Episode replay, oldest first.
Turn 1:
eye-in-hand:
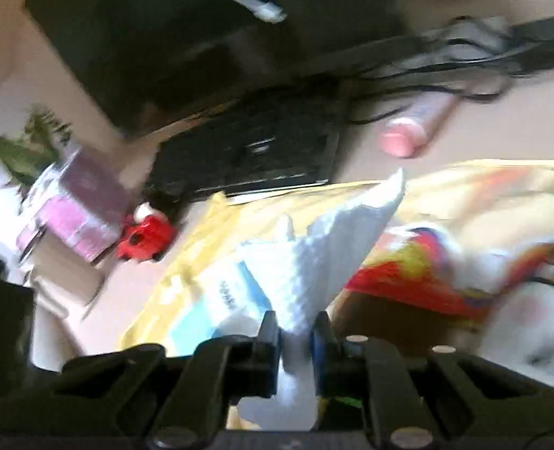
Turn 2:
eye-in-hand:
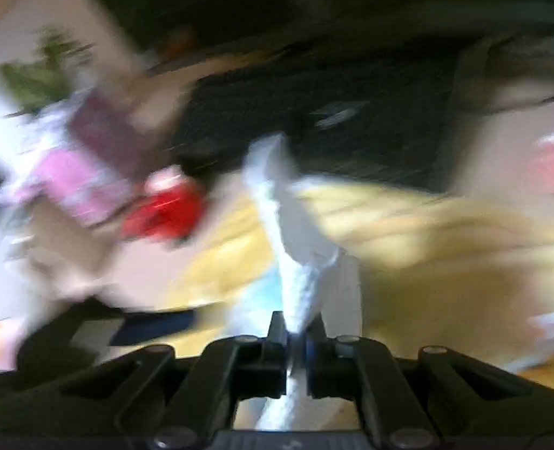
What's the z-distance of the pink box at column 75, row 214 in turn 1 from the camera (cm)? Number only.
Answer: 62.7
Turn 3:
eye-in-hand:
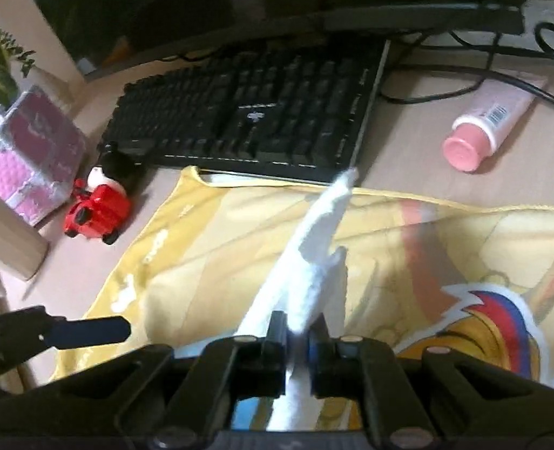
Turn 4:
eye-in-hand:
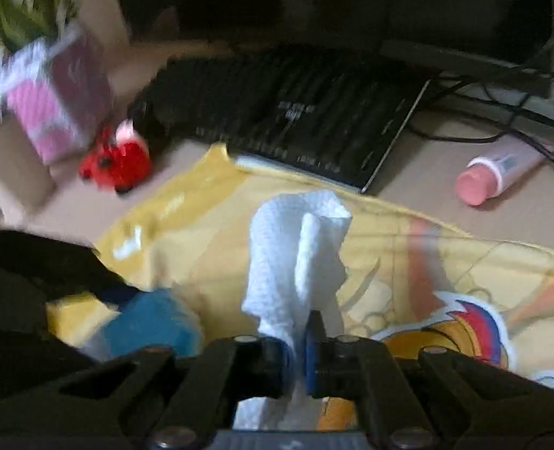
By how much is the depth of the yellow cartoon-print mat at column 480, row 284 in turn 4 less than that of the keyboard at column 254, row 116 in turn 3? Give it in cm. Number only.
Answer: 12.3
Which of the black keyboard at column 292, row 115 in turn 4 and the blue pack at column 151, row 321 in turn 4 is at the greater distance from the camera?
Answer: black keyboard
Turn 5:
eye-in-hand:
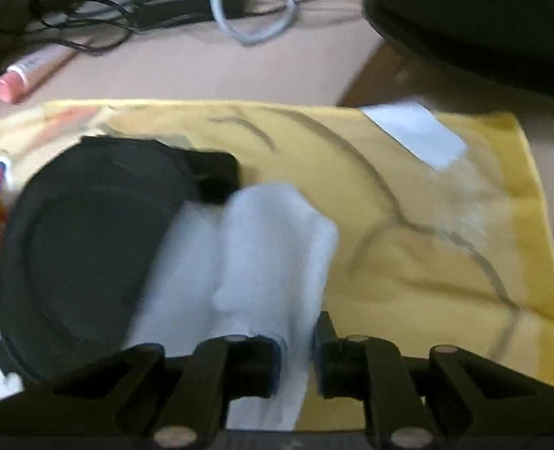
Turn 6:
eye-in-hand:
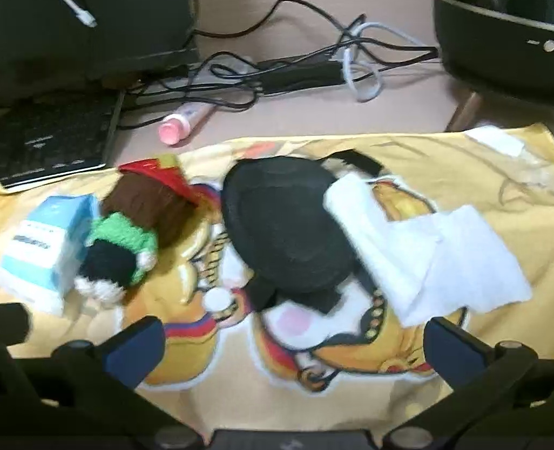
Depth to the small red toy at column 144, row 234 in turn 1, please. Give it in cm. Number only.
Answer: 52.1
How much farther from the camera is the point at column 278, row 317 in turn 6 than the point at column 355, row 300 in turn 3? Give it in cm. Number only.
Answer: 3.4
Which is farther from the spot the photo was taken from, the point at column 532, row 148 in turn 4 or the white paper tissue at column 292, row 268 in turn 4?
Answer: point at column 532, row 148 in turn 4
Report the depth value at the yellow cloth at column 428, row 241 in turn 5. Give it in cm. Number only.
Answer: 18.9
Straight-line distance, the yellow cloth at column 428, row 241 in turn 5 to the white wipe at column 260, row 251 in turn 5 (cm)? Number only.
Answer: 9.4
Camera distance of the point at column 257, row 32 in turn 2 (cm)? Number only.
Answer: 37.9
